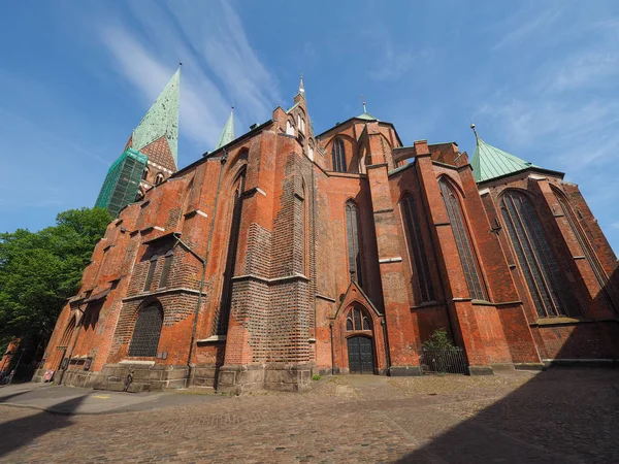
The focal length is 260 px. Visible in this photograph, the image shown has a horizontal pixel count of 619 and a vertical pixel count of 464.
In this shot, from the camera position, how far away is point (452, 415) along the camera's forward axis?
527 cm

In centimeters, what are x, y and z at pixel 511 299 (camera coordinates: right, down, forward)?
(1073, 359, 1366)

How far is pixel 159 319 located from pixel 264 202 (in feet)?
22.1

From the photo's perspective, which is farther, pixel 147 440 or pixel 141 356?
pixel 141 356

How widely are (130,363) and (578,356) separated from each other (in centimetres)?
2195

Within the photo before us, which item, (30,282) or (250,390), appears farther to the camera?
(30,282)

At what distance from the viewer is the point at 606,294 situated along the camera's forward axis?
573 inches

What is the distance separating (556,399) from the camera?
20.6 feet

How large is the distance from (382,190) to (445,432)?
13.5 m

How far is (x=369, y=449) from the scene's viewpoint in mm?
3469

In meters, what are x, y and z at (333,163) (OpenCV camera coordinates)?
(2.42, -6.86, 25.67)

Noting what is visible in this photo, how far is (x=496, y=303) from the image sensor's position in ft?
45.1

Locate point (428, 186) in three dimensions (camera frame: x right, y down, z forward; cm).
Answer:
(711, -274, 1534)

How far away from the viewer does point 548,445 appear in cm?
345

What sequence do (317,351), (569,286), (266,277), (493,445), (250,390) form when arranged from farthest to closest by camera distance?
(569,286), (317,351), (266,277), (250,390), (493,445)

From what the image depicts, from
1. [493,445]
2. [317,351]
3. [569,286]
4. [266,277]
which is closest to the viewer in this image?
[493,445]

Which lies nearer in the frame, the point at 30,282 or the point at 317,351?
the point at 317,351

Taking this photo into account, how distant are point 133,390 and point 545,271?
2333 cm

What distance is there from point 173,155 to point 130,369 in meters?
36.7

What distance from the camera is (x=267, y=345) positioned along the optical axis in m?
8.95

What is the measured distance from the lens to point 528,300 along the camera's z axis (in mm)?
16000

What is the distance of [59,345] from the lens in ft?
55.6

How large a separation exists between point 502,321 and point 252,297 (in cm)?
1332
